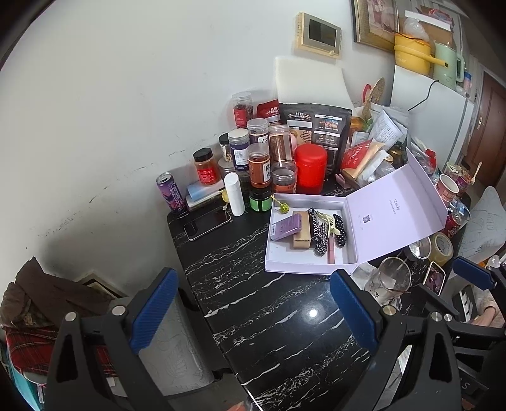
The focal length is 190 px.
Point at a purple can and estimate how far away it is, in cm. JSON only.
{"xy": [166, 183], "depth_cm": 53.6}
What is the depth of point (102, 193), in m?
0.476
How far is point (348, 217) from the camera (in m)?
0.490
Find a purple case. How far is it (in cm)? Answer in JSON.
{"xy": [287, 227], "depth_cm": 49.2}
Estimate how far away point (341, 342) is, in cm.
32.6
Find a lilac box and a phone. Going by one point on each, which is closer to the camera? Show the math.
Lilac box: at (401, 209), depth ~ 35.8 cm
Phone: at (218, 217), depth ~ 60.0 cm
Depths: 35.8 < 60.0
Closer: lilac box
